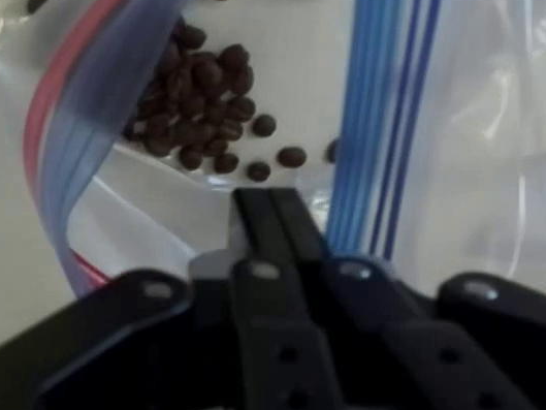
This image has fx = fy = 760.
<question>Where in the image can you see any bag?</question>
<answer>503,127</answer>
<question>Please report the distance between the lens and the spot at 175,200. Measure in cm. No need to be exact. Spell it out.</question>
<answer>twenty-five centimetres</answer>
